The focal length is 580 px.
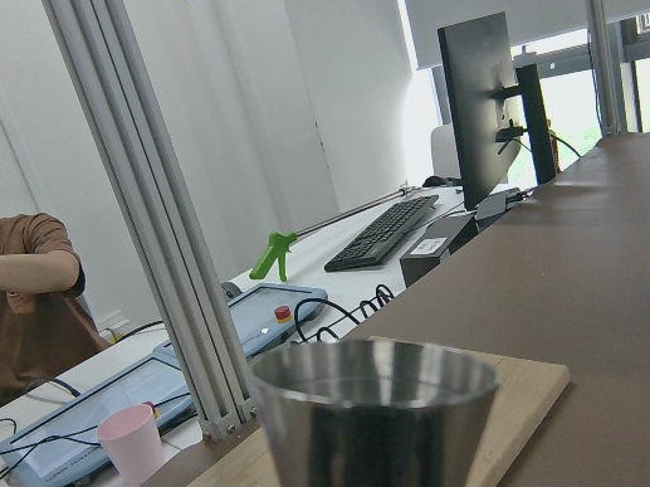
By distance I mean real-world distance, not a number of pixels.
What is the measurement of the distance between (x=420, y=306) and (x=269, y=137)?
2.003m

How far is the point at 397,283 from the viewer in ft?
3.801

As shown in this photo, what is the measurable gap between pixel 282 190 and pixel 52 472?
206.7 cm

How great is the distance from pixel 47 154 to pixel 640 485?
8.009ft

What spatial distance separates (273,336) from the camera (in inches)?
40.25

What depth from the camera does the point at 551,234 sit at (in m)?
0.927

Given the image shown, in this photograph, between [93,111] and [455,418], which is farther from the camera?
[93,111]

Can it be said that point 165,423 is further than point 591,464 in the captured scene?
Yes

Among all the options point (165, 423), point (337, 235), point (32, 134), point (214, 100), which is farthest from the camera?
point (214, 100)

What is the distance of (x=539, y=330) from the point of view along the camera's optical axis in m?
0.664

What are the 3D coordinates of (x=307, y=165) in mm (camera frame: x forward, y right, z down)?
(2629, -79, -349)

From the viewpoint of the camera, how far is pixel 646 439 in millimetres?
463

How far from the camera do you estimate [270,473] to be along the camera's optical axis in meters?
0.515

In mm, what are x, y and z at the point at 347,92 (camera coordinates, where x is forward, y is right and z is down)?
(2646, 101, -677)

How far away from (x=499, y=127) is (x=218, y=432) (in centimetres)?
89.3

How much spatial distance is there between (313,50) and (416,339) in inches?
79.12

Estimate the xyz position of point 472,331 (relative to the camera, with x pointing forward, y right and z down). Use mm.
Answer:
(701, 176, 105)

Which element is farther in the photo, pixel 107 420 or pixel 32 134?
pixel 32 134

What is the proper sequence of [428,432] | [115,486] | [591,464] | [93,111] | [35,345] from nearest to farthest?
[428,432], [591,464], [93,111], [115,486], [35,345]

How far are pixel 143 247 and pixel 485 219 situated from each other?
86.4cm

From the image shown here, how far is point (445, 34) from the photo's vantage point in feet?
3.214

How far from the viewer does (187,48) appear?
104.08 inches

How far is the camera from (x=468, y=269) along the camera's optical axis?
0.882 m
